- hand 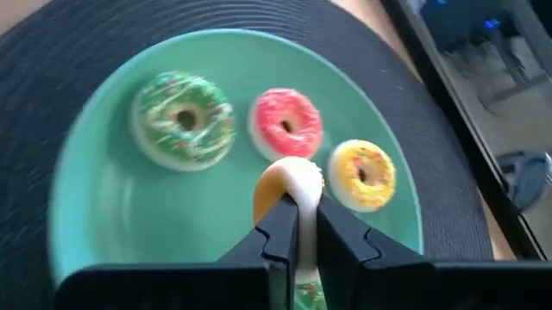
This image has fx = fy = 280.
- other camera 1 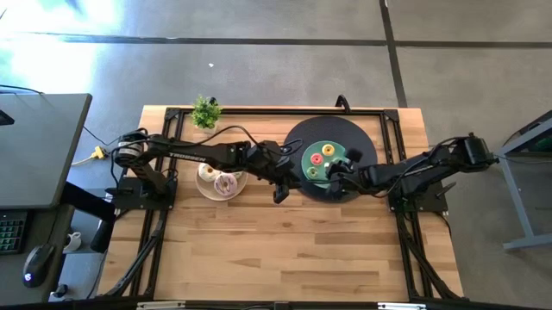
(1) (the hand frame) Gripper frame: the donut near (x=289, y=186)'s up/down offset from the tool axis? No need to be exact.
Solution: 0.01 m up
